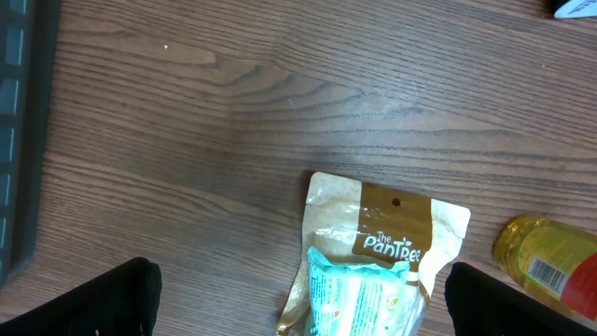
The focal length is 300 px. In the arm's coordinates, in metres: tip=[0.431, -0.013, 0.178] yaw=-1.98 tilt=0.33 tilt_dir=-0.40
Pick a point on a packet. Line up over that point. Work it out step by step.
Packet: pixel (371, 224)
Where the gripper would land: (299, 181)
Offset right in the picture: about 0.059 m
Offset up in the picture: about -0.029 m
Picture right, in the arm's axes = (cos(yaw), sin(yaw)) = (cos(-1.98), sin(-1.98)) = (-0.398, -0.917)
Picture up, in the arm's axes = (-sin(yaw), cos(yaw)) = (0.917, -0.398)
Move = offset right * picture right + offset up * picture up = 0.059 * (-0.398, -0.917) + (-0.029) * (0.917, -0.398) = (-0.050, -0.043) m
New position = tip + move = (0.431, -0.013) + (-0.050, -0.043) = (0.381, -0.056) m
Distance to move = sqrt((-0.050)^2 + (-0.043)^2) = 0.066 m
Already lined up (within 0.02 m)? 0.066 >= 0.02, so no
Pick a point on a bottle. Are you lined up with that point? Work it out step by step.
Bottle: pixel (544, 250)
Where the gripper would land: (299, 181)
Offset right in the picture: about 0.191 m
Offset up in the picture: about -0.044 m
Picture right, in the arm's axes = (cos(yaw), sin(yaw)) = (cos(-1.98), sin(-1.98)) = (-0.398, -0.917)
Picture up, in the arm's axes = (-sin(yaw), cos(yaw)) = (0.917, -0.398)
Move = offset right * picture right + offset up * picture up = 0.191 * (-0.398, -0.917) + (-0.044) * (0.917, -0.398) = (-0.116, -0.158) m
New position = tip + move = (0.431, -0.013) + (-0.116, -0.158) = (0.315, -0.171) m
Distance to move = sqrt((-0.116)^2 + (-0.158)^2) = 0.196 m
Lined up (within 0.02 m)? 0.196 >= 0.02, so no
